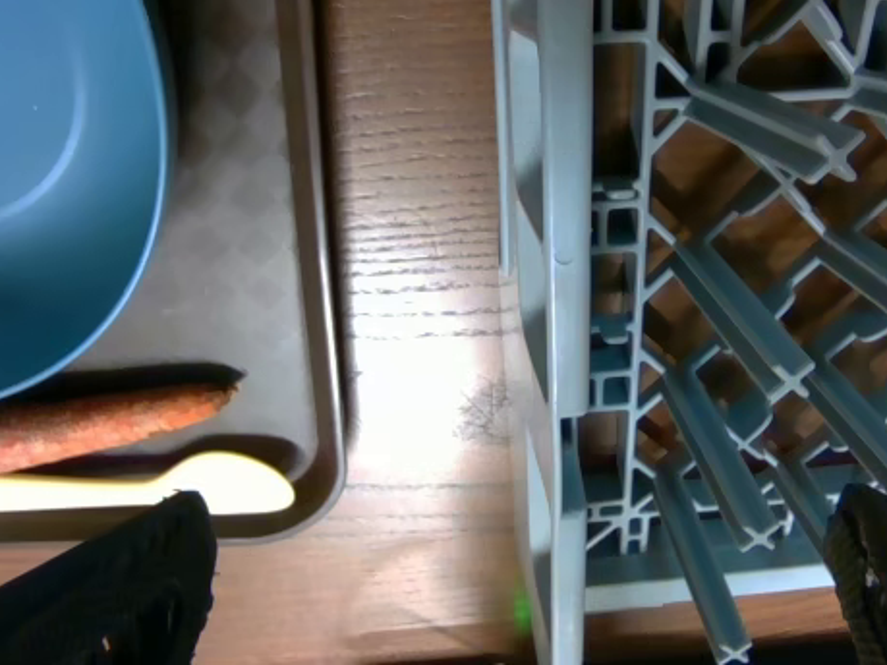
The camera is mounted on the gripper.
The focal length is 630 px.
The blue plate at x=31, y=76 is located 0.200 m from the end effector's fingertips.
